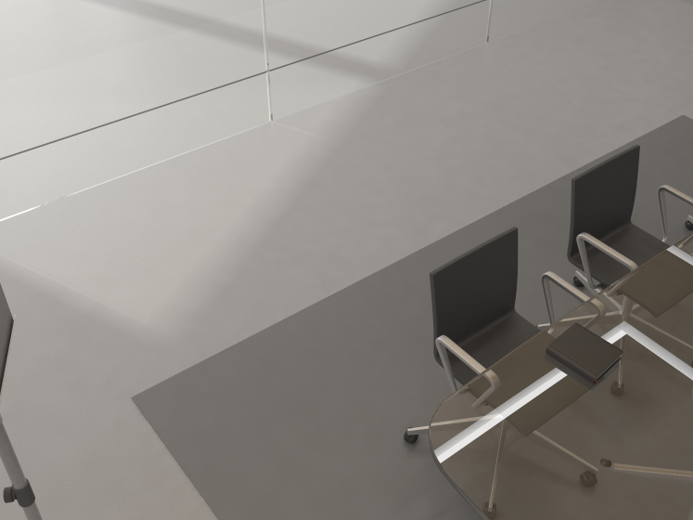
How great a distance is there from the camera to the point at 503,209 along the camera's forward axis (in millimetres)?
4399

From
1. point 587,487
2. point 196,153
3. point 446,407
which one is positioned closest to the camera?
point 587,487

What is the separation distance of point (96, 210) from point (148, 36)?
96 cm

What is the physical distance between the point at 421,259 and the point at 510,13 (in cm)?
274

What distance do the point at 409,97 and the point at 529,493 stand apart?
355 cm

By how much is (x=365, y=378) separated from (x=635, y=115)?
2815 mm

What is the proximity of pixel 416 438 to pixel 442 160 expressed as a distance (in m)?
2.03

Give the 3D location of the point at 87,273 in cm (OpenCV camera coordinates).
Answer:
(-125, 6, 404)

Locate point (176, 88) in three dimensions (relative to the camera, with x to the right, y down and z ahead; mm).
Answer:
(-941, -951, 4579)

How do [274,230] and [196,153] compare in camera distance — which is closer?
[274,230]

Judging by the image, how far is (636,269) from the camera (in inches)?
115

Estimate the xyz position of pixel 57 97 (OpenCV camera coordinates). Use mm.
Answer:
(-1453, -817, 4184)

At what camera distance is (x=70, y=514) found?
3028mm

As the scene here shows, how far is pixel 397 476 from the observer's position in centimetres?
312

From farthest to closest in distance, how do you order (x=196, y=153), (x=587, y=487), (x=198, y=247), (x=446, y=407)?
(x=196, y=153) → (x=198, y=247) → (x=446, y=407) → (x=587, y=487)

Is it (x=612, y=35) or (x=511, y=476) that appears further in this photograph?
(x=612, y=35)

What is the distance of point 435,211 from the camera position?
14.4 ft

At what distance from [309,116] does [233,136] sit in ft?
1.66

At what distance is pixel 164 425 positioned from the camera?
3.32 metres

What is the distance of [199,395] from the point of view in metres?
3.44

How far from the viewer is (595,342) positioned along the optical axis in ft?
8.55

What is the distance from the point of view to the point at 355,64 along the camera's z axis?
5292 mm

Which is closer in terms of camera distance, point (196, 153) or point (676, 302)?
point (676, 302)
